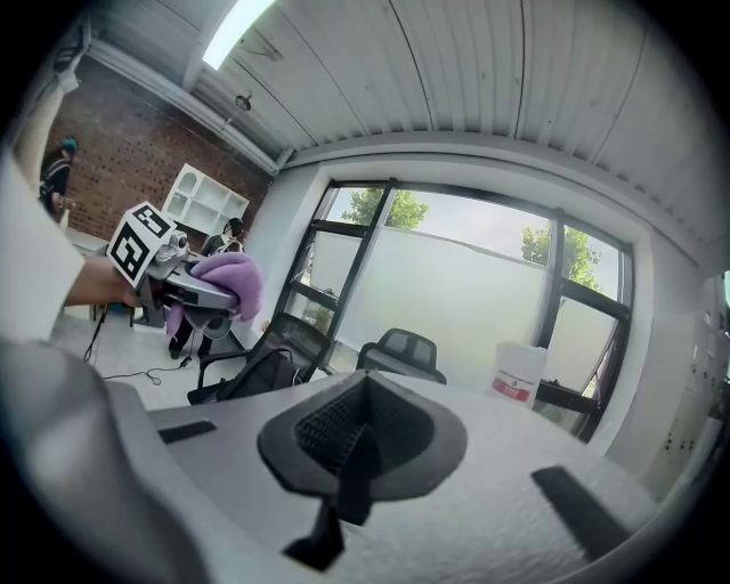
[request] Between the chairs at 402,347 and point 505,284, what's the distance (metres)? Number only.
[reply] 1.02
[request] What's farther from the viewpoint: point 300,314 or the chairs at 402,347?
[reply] point 300,314
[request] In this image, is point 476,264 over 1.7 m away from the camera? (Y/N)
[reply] N
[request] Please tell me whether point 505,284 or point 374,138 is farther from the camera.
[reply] point 374,138
